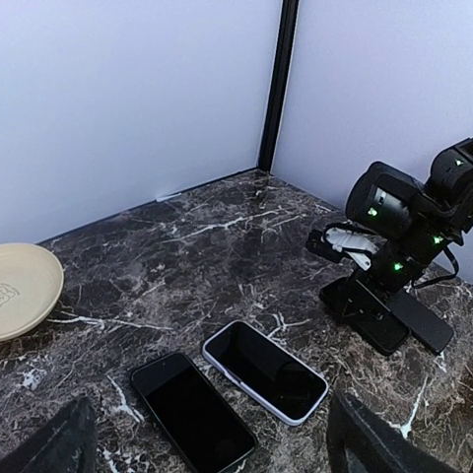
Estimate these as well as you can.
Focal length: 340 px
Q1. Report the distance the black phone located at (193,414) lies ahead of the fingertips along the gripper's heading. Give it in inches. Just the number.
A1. 6.2

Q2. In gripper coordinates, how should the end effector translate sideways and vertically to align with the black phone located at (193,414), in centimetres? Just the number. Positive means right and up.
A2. (-1.5, -21.3)

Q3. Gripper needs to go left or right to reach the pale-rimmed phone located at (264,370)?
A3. right

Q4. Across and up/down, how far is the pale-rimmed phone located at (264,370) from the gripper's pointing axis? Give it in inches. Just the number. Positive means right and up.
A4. (2.6, -8.1)

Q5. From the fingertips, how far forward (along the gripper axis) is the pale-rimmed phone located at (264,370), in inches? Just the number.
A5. 8.5

